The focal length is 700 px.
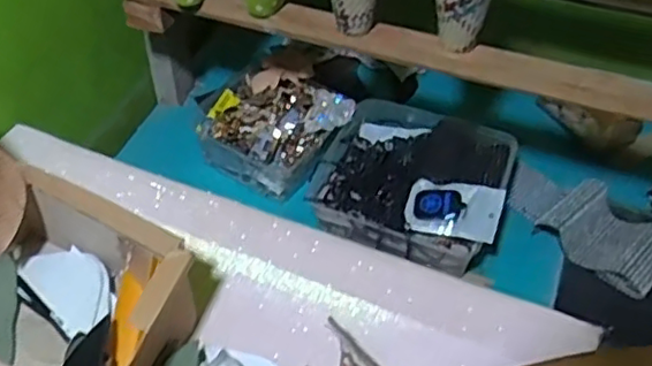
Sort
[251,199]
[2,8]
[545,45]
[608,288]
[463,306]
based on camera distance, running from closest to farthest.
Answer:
1. [463,306]
2. [2,8]
3. [608,288]
4. [251,199]
5. [545,45]

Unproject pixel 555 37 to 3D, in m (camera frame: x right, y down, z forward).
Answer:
(0.296, -0.191, 0.956)

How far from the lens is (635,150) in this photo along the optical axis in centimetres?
91.8

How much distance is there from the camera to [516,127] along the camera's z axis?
99.7 cm

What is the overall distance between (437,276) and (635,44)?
0.482 m

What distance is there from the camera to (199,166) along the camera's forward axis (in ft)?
2.993

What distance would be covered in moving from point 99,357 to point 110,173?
211 mm

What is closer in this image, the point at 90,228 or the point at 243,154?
the point at 90,228

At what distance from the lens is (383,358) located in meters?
0.606

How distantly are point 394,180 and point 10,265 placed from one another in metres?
0.428

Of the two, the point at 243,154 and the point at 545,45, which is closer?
the point at 243,154

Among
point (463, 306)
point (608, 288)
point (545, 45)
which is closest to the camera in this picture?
point (463, 306)

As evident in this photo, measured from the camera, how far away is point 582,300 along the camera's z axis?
81.3 centimetres

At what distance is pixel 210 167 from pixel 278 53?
0.699 ft

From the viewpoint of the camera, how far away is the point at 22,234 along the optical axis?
2.146 feet

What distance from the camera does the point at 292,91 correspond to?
35.45 inches

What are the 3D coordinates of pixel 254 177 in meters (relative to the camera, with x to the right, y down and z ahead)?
(-0.089, -0.006, 0.860)

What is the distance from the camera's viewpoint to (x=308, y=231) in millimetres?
660

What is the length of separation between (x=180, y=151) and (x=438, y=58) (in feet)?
1.298

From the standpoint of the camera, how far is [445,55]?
67.4 cm

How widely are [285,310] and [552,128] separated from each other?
50.8cm

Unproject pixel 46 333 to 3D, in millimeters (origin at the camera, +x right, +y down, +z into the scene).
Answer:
(-244, 132, 593)

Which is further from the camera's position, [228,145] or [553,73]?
[228,145]
